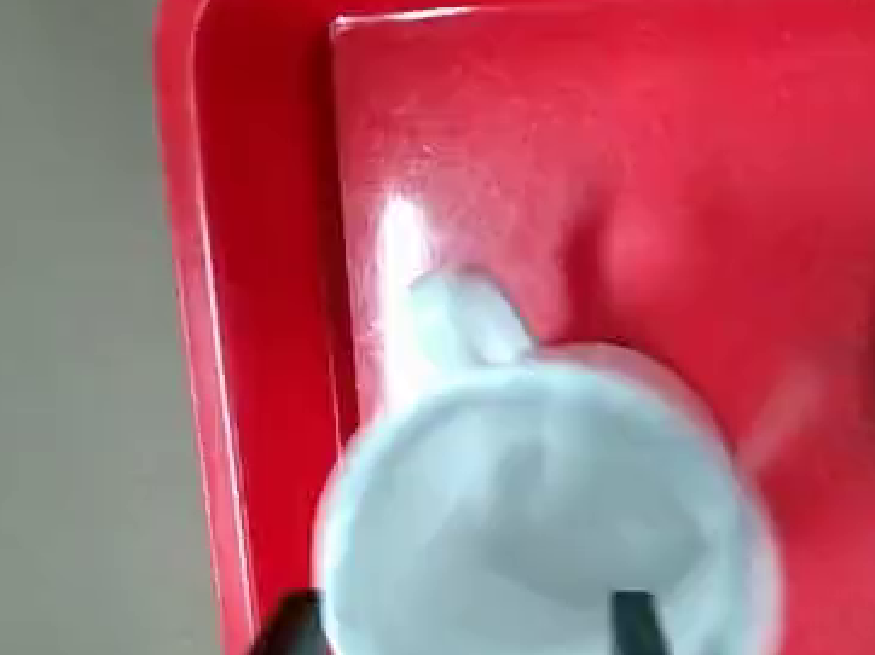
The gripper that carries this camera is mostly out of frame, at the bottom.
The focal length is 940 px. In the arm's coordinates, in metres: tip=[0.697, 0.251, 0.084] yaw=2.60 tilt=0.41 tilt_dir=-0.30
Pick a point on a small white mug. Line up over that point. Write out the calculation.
Small white mug: at (545, 566)
Spot straight below the gripper: (571, 513)
Offset right in the image ≈ -0.005 m
Offset up in the image ≈ -0.013 m
Image right, in the arm's axes = (cos(yaw), sin(yaw)) = (cos(2.60), sin(2.60)) = (-0.857, 0.516)
Image up, in the arm's axes = (-sin(yaw), cos(yaw)) = (-0.516, -0.857)
Move = offset right · image right + offset up · image up = -0.005 · (-0.857, 0.516) + (-0.013) · (-0.516, -0.857) = (0.011, 0.009) m
Goal = tip + move = (0.697, 0.251) + (0.011, 0.009) = (0.708, 0.260) m
Length of the move = √(0.011² + 0.009²) = 0.014 m
Already lined up (within 0.02 m)? 0.014 < 0.02, so yes
